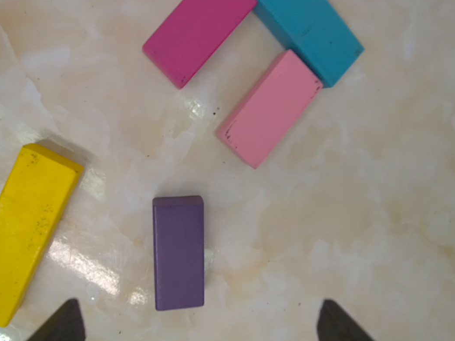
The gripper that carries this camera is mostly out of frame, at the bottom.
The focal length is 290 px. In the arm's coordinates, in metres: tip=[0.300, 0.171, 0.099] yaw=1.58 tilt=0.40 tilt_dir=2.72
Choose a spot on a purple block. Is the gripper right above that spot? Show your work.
Purple block: at (177, 212)
Going straight down, the gripper lands at: (185, 238)
Offset right in the image ≈ -0.005 m
Offset up in the image ≈ 0.015 m
Image right, in the arm's axes = (cos(yaw), sin(yaw)) = (cos(1.58), sin(1.58)) = (-0.009, 1.000)
Image up, in the arm's axes = (-sin(yaw), cos(yaw)) = (-1.000, -0.009)
Move = offset right · image right + offset up · image up = -0.005 · (-0.009, 1.000) + 0.015 · (-1.000, -0.009) = (-0.015, -0.005) m
Target = tip + move = (0.300, 0.171) + (-0.015, -0.005) = (0.285, 0.166) m
Length of the move = √((-0.015)² + (-0.005)²) = 0.016 m
Lined up (within 0.02 m)? 0.016 < 0.02, so yes
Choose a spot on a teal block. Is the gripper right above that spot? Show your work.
Teal block: at (294, 8)
Going straight down, the gripper lands at: (185, 238)
Offset right in the image ≈ 0.060 m
Offset up in the image ≈ 0.120 m
Image right, in the arm's axes = (cos(yaw), sin(yaw)) = (cos(1.58), sin(1.58)) = (-0.009, 1.000)
Image up, in the arm's axes = (-sin(yaw), cos(yaw)) = (-1.000, -0.009)
Move = offset right · image right + offset up · image up = 0.060 · (-0.009, 1.000) + 0.120 · (-1.000, -0.009) = (-0.121, 0.059) m
Target = tip + move = (0.300, 0.171) + (-0.121, 0.059) = (0.179, 0.230) m
Length of the move = √((-0.121)² + 0.059²) = 0.135 m
Lined up (within 0.02 m)? 0.135 ≥ 0.02, so no
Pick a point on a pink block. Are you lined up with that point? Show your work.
Pink block: at (218, 3)
Going straight down, the gripper lands at: (185, 238)
Offset right in the image ≈ 0.017 m
Offset up in the image ≈ 0.121 m
Image right, in the arm's axes = (cos(yaw), sin(yaw)) = (cos(1.58), sin(1.58)) = (-0.009, 1.000)
Image up, in the arm's axes = (-sin(yaw), cos(yaw)) = (-1.000, -0.009)
Move = offset right · image right + offset up · image up = 0.017 · (-0.009, 1.000) + 0.121 · (-1.000, -0.009) = (-0.121, 0.016) m
Target = tip + move = (0.300, 0.171) + (-0.121, 0.016) = (0.179, 0.187) m
Length of the move = √((-0.121)² + 0.016²) = 0.122 m
Lined up (within 0.02 m)? 0.122 ≥ 0.02, so no
